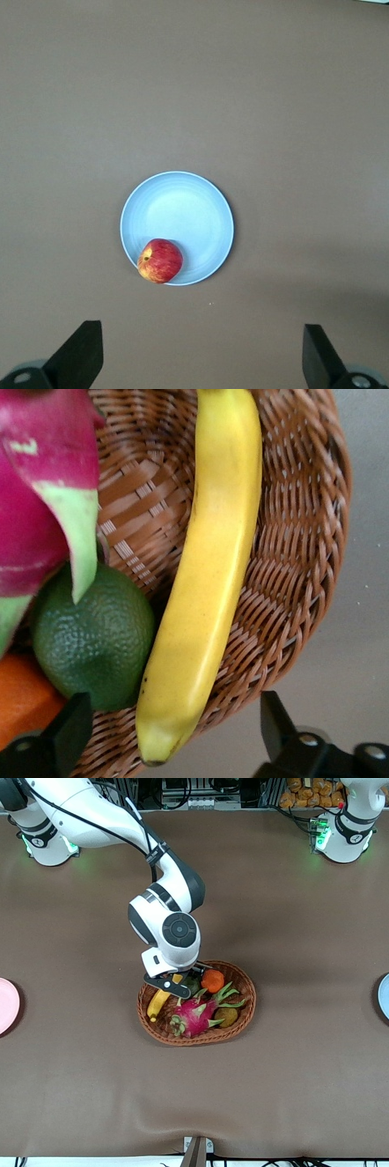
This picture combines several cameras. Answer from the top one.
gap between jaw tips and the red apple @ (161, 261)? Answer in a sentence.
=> The gap from the gripper tips to the red apple @ (161, 261) is around 40.6 centimeters.
